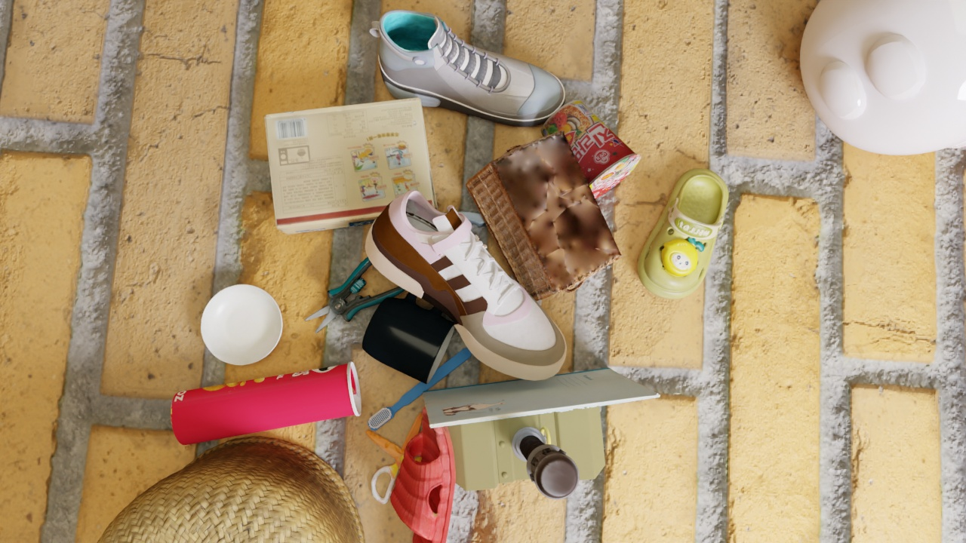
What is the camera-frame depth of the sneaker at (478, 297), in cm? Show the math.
Edge pixels: (383, 210), (561, 368)
Real size across the view ≈ 28.7 cm
Apparent size = √((561 - 383)² + (368 - 210)²) = 238 px
Focal length ≈ 690 px
Depth = focal length · real size / apparent size = 690 · 28.7 / 238 = 83.2 cm
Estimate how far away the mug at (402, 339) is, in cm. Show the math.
Edge pixels: (371, 317), (444, 354)
Real size across the view ≈ 10.5 cm
Apparent size = √((444 - 371)² + (354 - 317)²) = 82 px
Depth = focal length · real size / apparent size = 690 · 10.5 / 82 = 88.4 cm
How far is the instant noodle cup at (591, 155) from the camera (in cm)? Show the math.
Edge pixels: (557, 110), (621, 181)
Real size across the view ≈ 12.6 cm
Apparent size = √((621 - 557)² + (181 - 110)²) = 96 px
Depth = focal length · real size / apparent size = 690 · 12.6 / 96 = 90.6 cm
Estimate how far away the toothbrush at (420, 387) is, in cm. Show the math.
Edge pixels: (368, 427), (470, 351)
Real size across the view ≈ 16.7 cm
Apparent size = √((470 - 368)² + (427 - 351)²) = 127 px
Depth = focal length · real size / apparent size = 690 · 16.7 / 127 = 90.7 cm
